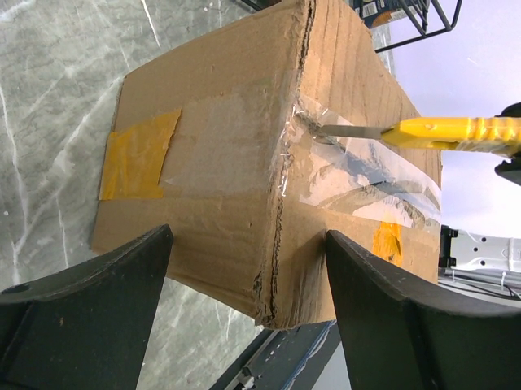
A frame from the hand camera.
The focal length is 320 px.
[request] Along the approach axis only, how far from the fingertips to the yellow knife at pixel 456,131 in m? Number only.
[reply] 0.005
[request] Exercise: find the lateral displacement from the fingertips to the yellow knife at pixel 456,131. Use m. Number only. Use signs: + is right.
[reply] 0.073
